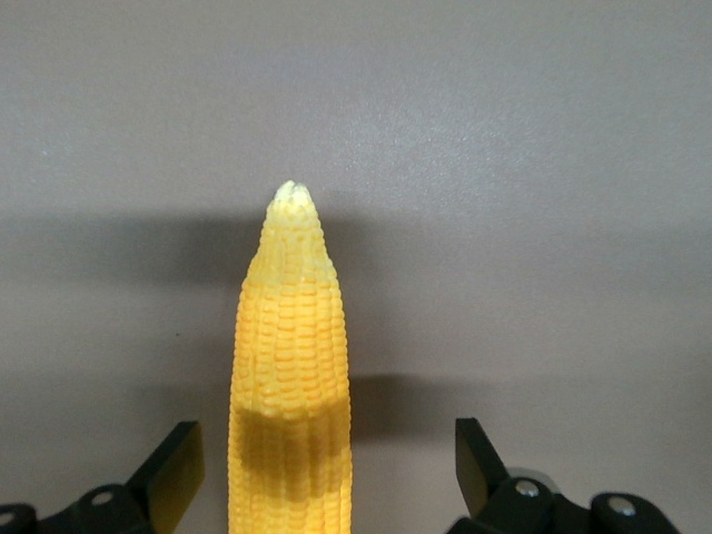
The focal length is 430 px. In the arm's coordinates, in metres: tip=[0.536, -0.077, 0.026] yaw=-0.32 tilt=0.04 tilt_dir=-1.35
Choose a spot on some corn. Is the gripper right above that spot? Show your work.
Corn: at (293, 366)
Where the gripper would land: (330, 425)
Offset right in the image ≈ -0.012 m
Offset up in the image ≈ 0.027 m
Image right, in the arm's axes = (cos(yaw), sin(yaw)) = (cos(-0.32), sin(-0.32)) = (0.949, -0.315)
Image up, in the arm's axes = (-sin(yaw), cos(yaw)) = (0.315, 0.949)
Move = offset right * image right + offset up * image up = -0.012 * (0.949, -0.315) + 0.027 * (0.315, 0.949) = (-0.003, 0.029) m
New position = tip + move = (0.536, -0.077) + (-0.003, 0.029) = (0.533, -0.048) m
Length of the move = sqrt((-0.003)^2 + 0.029^2) = 0.029 m
Lined up (within 0.02 m)? 0.029 >= 0.02, so no
